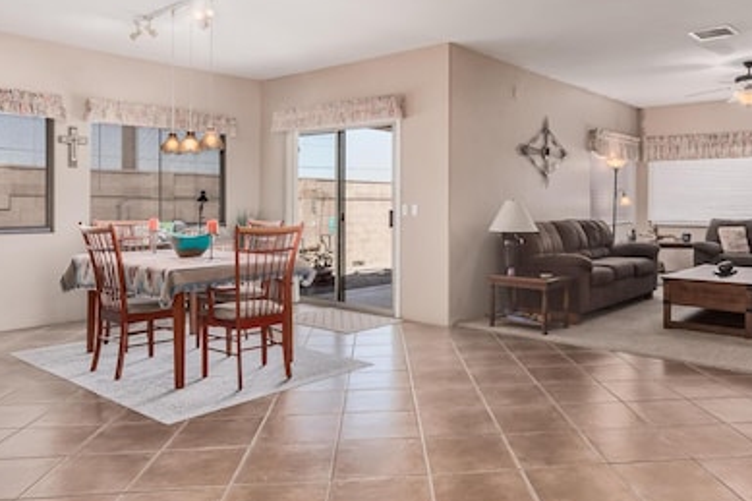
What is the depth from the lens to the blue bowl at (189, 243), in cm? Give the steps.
Edge pixels: (172, 243), (210, 243)
Physical span across the view ≈ 26.9 cm
Span in pixels = 210 - 172 = 38 px
Focal length ≈ 610 px
Depth = focal length · physical span / span in pixels = 610 · 26.9 / 38 = 431.8 cm
